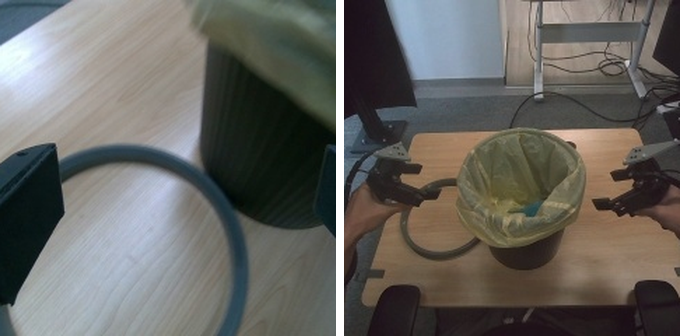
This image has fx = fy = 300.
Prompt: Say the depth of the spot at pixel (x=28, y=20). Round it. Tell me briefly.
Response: The depth is 146 cm.

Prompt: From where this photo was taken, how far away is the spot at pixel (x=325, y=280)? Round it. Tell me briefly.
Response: The spot at pixel (x=325, y=280) sits about 30 cm away.

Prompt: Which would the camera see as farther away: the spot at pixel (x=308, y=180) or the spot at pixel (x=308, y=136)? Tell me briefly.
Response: That's the spot at pixel (x=308, y=180).

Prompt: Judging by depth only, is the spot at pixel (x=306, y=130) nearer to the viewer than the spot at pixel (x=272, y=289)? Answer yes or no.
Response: Yes.

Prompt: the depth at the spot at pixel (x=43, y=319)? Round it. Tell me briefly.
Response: Its depth is about 29 cm.

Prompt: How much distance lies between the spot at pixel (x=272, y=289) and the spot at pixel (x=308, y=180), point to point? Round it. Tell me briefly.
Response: Roughly 13 cm.

